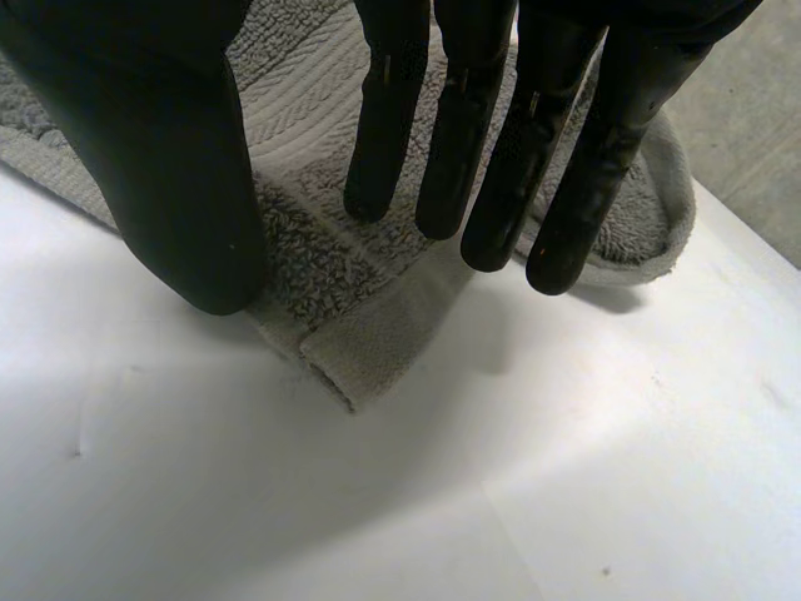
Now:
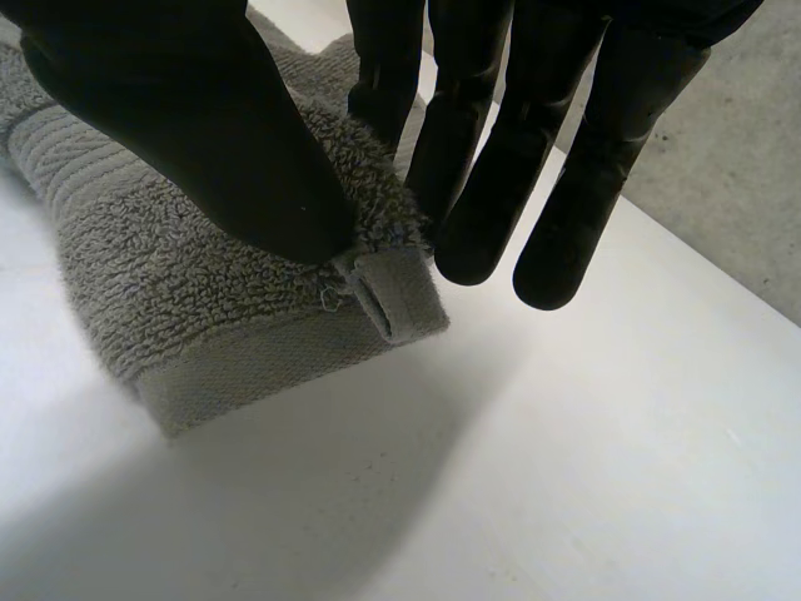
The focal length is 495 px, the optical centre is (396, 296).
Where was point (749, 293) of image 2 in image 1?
out of view
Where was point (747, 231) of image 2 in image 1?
out of view
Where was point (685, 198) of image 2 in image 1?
out of view
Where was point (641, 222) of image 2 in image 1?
out of view
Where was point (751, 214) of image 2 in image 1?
out of view
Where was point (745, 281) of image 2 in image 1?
out of view
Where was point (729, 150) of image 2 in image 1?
out of view
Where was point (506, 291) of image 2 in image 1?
[759, 479]
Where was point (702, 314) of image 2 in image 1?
out of view
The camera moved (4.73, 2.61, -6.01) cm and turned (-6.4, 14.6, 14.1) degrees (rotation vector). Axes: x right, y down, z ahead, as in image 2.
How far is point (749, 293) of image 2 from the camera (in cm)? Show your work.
Match in image 1: out of view, so can't triangulate
Depth by eye ~ 53.0 cm
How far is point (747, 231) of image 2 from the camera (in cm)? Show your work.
Match in image 1: out of view, so can't triangulate
Depth by eye ~ 54.3 cm
